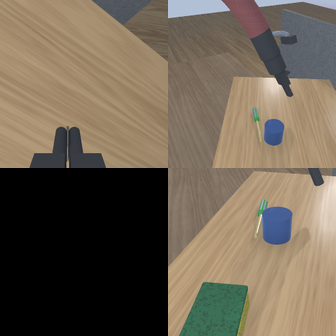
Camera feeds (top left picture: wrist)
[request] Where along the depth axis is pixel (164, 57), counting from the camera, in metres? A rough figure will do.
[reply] Looks like 1.40 metres.
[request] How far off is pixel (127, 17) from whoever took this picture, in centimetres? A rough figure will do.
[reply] About 67 centimetres.
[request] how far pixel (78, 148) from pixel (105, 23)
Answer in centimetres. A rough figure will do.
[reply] Roughly 21 centimetres in a straight line.
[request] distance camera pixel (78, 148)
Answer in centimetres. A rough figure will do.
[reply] Depth: 12 centimetres.
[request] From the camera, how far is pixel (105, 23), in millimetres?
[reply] The depth is 272 millimetres.
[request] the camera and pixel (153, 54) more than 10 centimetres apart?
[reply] Yes
